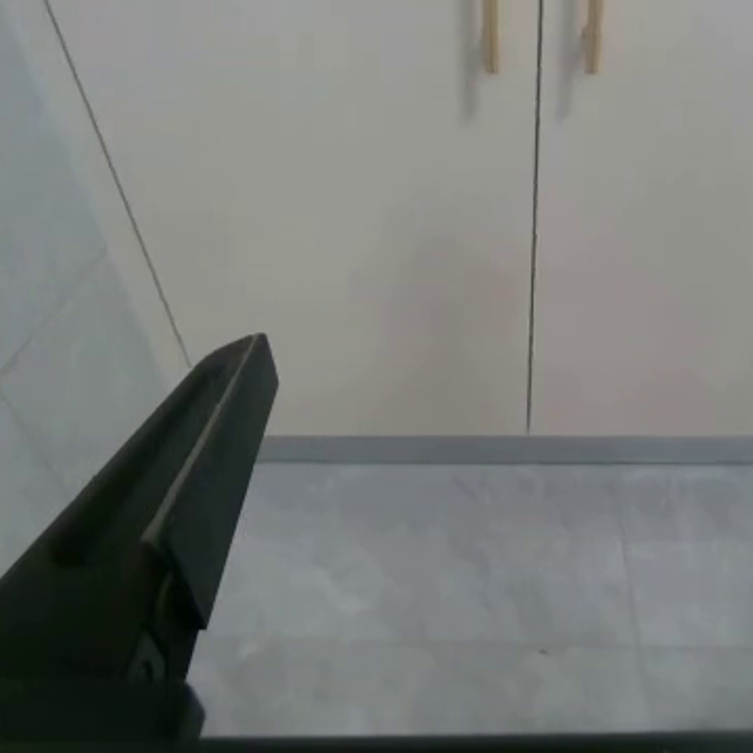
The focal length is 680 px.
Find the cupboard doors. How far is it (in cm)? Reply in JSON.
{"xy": [335, 210], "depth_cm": 64.6}
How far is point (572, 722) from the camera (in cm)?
70.1
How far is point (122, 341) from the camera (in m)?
0.700
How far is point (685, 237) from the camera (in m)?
0.670
